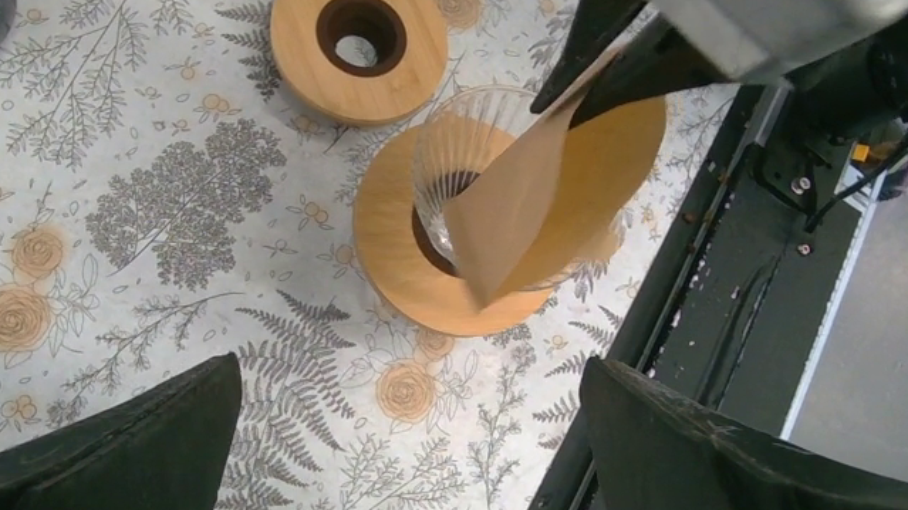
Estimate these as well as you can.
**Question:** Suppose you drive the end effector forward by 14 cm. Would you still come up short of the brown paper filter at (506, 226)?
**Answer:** nope

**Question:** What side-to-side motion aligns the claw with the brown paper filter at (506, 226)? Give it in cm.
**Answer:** From here, 3.4 cm right.

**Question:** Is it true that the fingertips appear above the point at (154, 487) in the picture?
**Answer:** Yep.

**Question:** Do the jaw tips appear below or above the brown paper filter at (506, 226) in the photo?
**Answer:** The jaw tips appear below the brown paper filter at (506, 226) in the photo.

